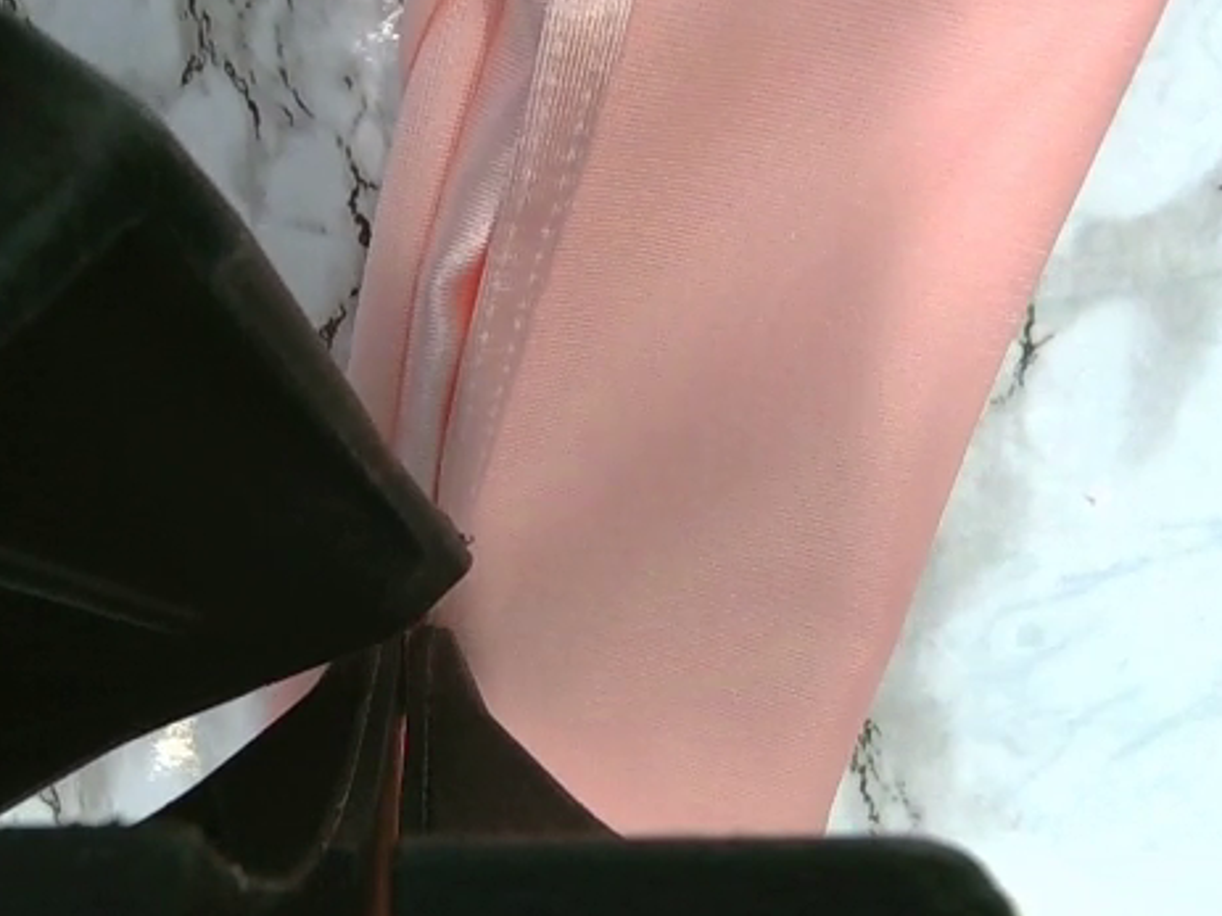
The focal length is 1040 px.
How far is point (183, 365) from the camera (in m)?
0.070
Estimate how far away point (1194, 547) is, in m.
0.146
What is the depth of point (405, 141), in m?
0.131
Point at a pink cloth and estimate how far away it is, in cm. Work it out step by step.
Position in the image: (748, 135)
Edge pixels: (368, 270), (995, 364)
Span in the image = √((995 − 368)² + (364 − 270)²) = 634 px
True span ≈ 8.5 cm
Depth = focal length × true span ÷ span in the image = 1040 × 8.5 ÷ 634 = 13.9 cm
